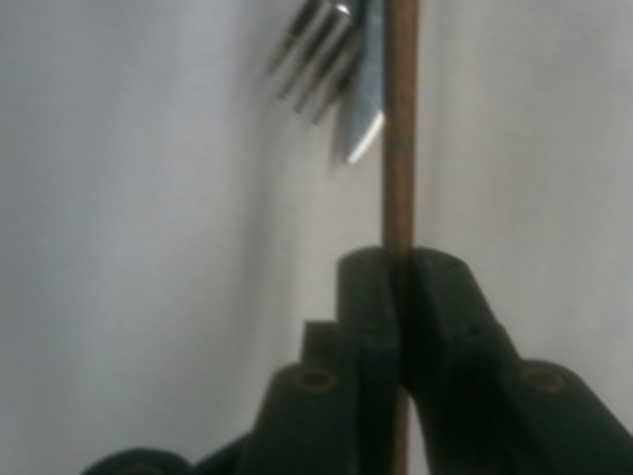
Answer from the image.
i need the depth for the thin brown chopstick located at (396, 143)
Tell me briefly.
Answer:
Roughly 8.6 centimetres.
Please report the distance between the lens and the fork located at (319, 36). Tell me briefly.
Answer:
Close to 16.1 centimetres.
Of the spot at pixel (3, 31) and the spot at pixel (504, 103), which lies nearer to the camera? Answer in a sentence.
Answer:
The spot at pixel (3, 31) is closer to the camera.
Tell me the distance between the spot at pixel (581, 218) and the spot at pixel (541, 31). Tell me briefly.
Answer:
Straight line: 6.3 centimetres.
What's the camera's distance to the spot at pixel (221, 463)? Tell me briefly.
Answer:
6.3 centimetres or so.
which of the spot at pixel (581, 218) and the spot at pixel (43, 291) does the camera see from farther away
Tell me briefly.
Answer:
the spot at pixel (581, 218)
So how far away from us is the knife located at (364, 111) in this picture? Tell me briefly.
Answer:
Looks like 16.2 centimetres.
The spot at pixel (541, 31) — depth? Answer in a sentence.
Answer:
The camera is 17.4 centimetres from the spot at pixel (541, 31).
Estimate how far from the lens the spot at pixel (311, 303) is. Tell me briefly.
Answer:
Somewhere near 16.1 centimetres.
